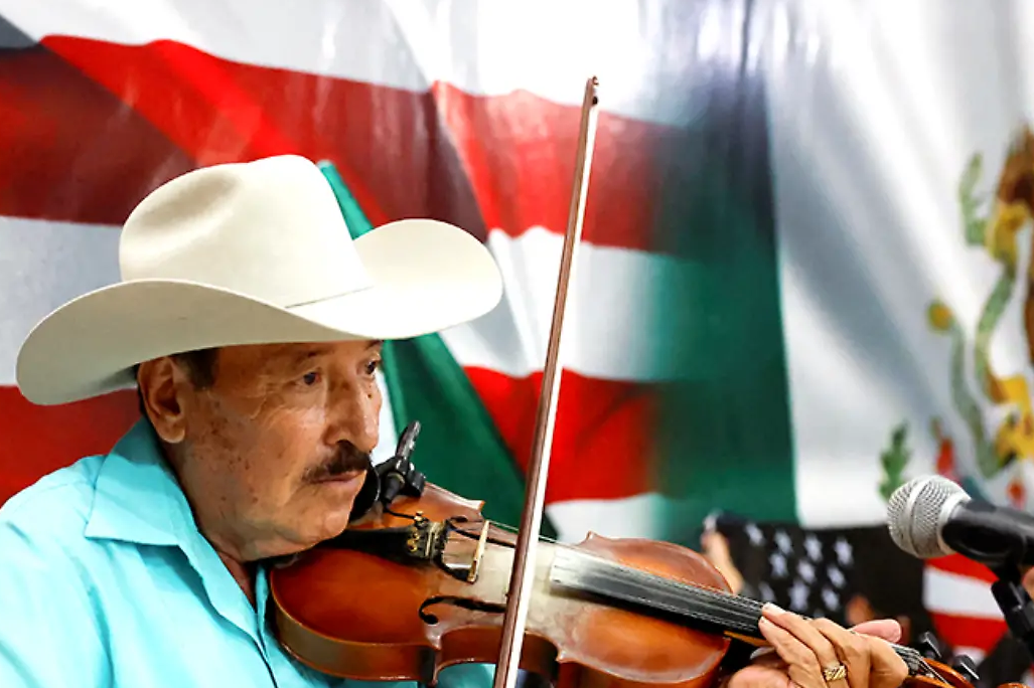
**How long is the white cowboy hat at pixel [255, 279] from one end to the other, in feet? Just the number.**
1.2

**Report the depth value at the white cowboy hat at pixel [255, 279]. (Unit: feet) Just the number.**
4.8

